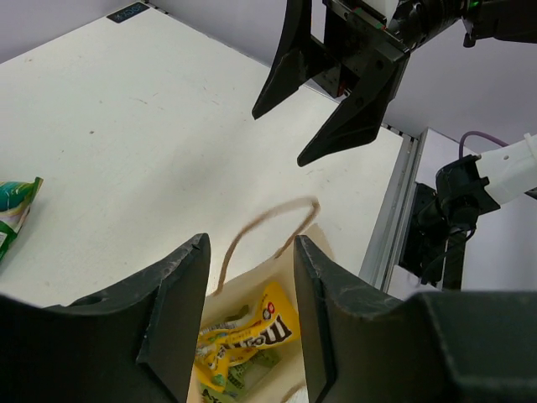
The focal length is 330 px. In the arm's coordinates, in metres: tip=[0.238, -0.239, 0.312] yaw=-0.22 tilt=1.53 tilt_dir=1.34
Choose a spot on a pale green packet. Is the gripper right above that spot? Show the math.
Pale green packet: at (18, 195)
Spot straight below the gripper: (198, 367)
Error right in the picture: about -0.240 m
Error up in the picture: about 0.166 m
Picture right, in the arm's axes = (cos(yaw), sin(yaw)) = (cos(-0.22), sin(-0.22)) = (0.976, -0.218)
Picture up, in the arm's axes = (-sin(yaw), cos(yaw)) = (0.218, 0.976)
Move = error right * picture right + error up * picture up = -0.240 * (0.976, -0.218) + 0.166 * (0.218, 0.976) = (-0.198, 0.214) m
Target = tip + move = (0.238, -0.239) + (-0.198, 0.214) = (0.040, -0.025) m
Length of the move = sqrt((-0.198)^2 + 0.214^2) = 0.292 m
Lined up (within 0.02 m)? 0.292 >= 0.02, so no
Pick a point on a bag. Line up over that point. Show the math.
Bag: at (232, 291)
Spot straight below the gripper: (198, 367)
Error right in the picture: about 0.008 m
Error up in the picture: about 0.020 m
Picture right, in the arm's axes = (cos(yaw), sin(yaw)) = (cos(-0.22), sin(-0.22)) = (0.976, -0.218)
Picture up, in the arm's axes = (-sin(yaw), cos(yaw)) = (0.218, 0.976)
Move = error right * picture right + error up * picture up = 0.008 * (0.976, -0.218) + 0.020 * (0.218, 0.976) = (0.012, 0.018) m
Target = tip + move = (0.238, -0.239) + (0.012, 0.018) = (0.250, -0.221) m
Length of the move = sqrt(0.012^2 + 0.018^2) = 0.022 m
Lined up already (within 0.02 m)? 0.022 >= 0.02, so no
